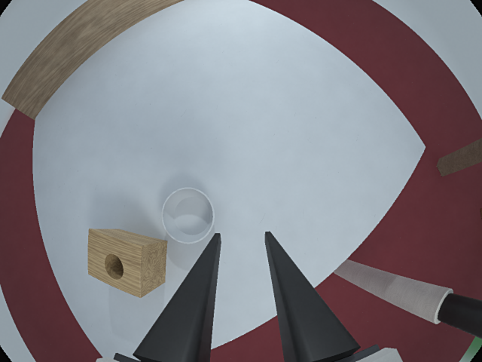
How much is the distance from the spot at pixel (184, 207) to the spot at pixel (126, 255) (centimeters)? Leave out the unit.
10
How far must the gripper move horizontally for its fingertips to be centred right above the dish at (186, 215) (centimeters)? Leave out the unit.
7
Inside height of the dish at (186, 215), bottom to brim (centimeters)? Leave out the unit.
2
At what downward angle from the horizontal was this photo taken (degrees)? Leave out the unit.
77
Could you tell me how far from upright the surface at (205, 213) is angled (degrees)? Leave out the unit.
89
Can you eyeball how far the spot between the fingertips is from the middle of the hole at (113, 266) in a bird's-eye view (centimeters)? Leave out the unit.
16
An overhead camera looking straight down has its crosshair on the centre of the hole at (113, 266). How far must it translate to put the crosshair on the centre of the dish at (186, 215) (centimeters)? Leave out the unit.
11
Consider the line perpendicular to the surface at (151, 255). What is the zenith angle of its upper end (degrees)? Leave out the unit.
90
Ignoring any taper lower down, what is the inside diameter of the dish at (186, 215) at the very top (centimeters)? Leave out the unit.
7
